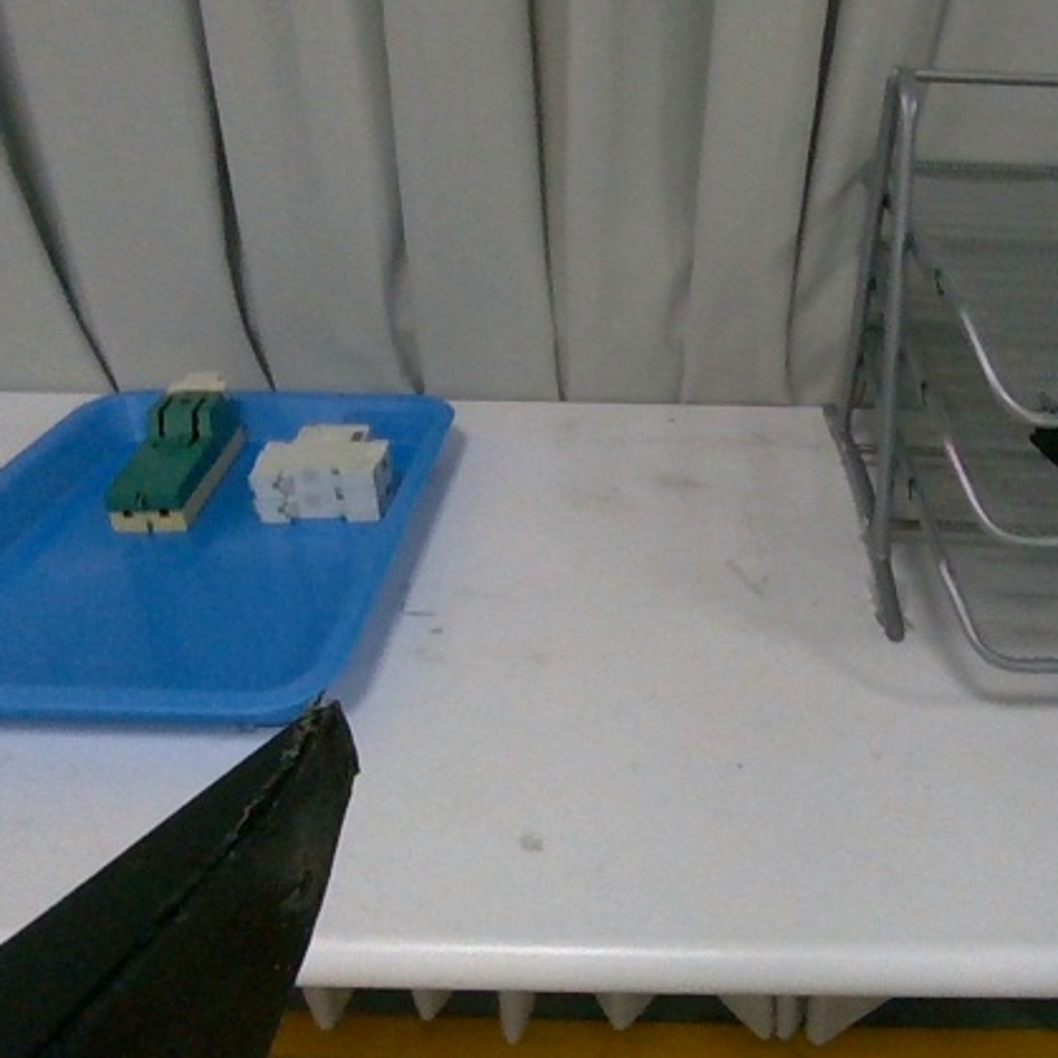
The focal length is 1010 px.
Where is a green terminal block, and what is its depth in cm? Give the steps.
Position in the image: (180, 465)
Endpoints: (144, 441), (218, 484)
Apparent span = √((218 - 144)² + (484 - 441)²) = 86 px
True span ≈ 5.4 cm
Depth = focal length × true span / apparent span = 1010 × 5.4 / 86 = 63.4 cm
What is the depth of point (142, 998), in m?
0.068
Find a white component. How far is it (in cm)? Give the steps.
Position in the image: (332, 473)
Endpoints: (250, 476), (387, 472)
Apparent span = √((387 - 250)² + (476 - 472)²) = 137 px
True span ≈ 8.0 cm
Depth = focal length × true span / apparent span = 1010 × 8.0 / 137 = 59.0 cm
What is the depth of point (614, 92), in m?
0.623
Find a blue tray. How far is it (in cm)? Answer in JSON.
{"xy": [23, 612], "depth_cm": 54.0}
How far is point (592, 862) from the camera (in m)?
0.404
